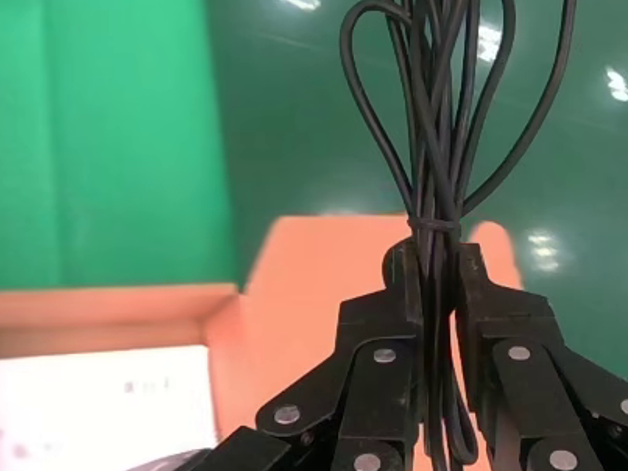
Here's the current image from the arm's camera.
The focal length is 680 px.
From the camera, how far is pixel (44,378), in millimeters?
~395mm
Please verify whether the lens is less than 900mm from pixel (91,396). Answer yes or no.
yes
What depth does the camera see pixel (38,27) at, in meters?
~0.468m
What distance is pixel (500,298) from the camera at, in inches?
~5.0in
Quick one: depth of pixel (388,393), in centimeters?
~10.2cm
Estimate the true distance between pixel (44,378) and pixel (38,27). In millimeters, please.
~228mm
